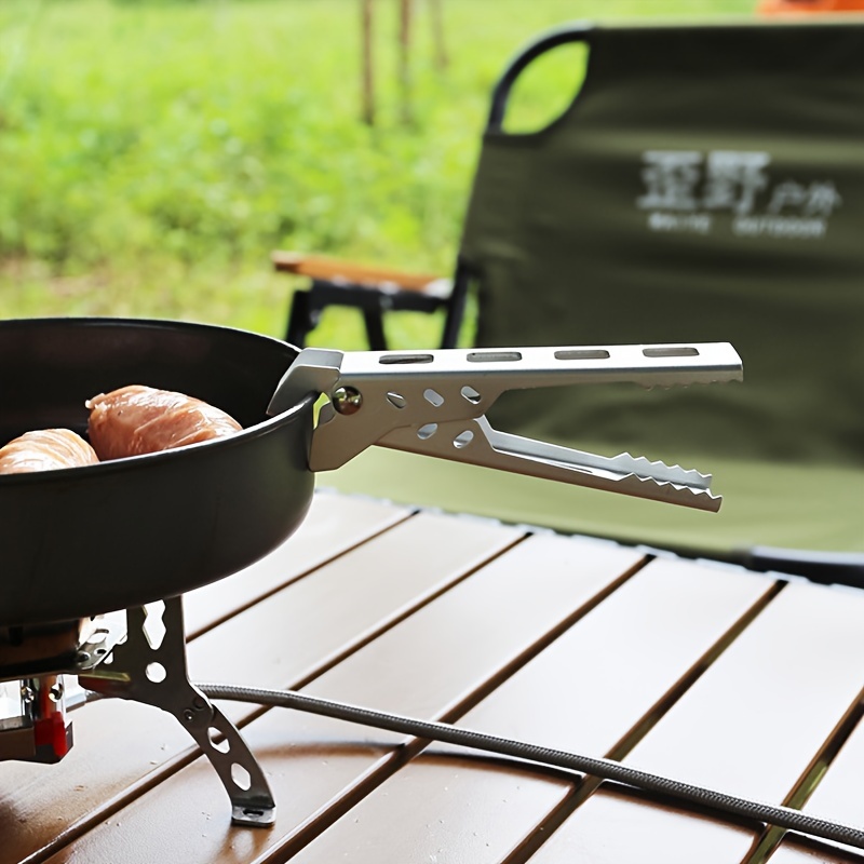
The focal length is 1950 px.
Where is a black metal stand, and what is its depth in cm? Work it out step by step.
Location: (181, 699)
Edge pixels: (127, 610), (272, 822)
Size in the image = sqrt((272 - 127)**2 + (822 - 610)**2) = 257 px
True size ~ 8.2 cm
Depth = focal length * true size / size in the image = 1950 * 8.2 / 257 = 62.2 cm
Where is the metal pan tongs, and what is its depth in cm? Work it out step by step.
Location: (469, 391)
Edge pixels: (274, 397), (741, 378)
Size in the image = sqrt((741 - 274)**2 + (397 - 378)**2) = 467 px
True size ~ 14.1 cm
Depth = focal length * true size / size in the image = 1950 * 14.1 / 467 = 58.9 cm
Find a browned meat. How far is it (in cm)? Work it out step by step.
Location: (151, 421)
Edge pixels: (88, 423), (235, 420)
Size in the image = sqrt((235 - 88)**2 + (423 - 420)**2) = 147 px
True size ~ 4.6 cm
Depth = focal length * true size / size in the image = 1950 * 4.6 / 147 = 61.0 cm
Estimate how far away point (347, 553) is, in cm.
83.7
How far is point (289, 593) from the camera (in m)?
0.790
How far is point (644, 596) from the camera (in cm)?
79.5
